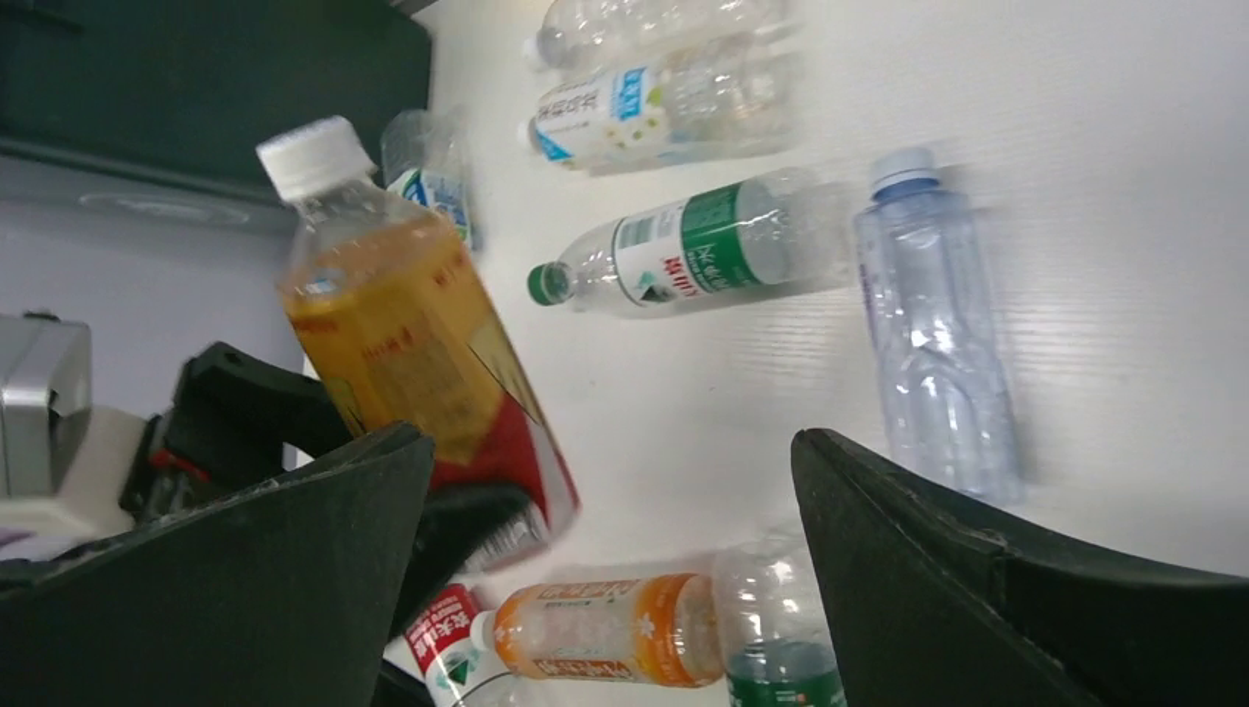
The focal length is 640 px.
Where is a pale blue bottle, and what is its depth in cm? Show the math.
Location: (925, 293)
Endpoints: (874, 342), (991, 319)
Size in the image = sqrt((991 - 874)**2 + (342 - 319)**2) = 119 px
Real size ~ 5.9 cm
Distance from the camera = focal length * real size / size in the image = 640 * 5.9 / 119 = 31.7 cm
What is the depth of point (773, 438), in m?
0.398
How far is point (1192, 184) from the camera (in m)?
0.278
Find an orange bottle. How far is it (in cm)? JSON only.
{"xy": [622, 632], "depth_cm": 38.6}
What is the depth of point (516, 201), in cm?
57.0
